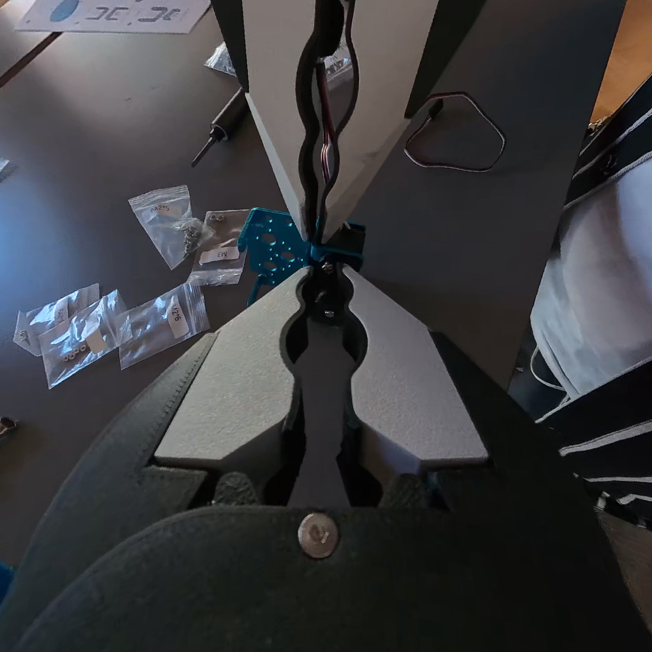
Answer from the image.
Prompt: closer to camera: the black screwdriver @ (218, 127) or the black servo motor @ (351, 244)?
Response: the black servo motor

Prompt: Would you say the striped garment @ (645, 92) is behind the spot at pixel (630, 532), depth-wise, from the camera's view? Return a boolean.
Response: false

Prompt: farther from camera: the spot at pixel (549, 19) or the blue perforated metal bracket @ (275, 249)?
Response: the spot at pixel (549, 19)

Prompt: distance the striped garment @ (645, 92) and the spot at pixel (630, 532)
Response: about 122.2 centimetres

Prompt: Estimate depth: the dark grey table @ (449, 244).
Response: about 20.4 centimetres

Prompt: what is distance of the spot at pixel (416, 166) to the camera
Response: about 22.9 centimetres

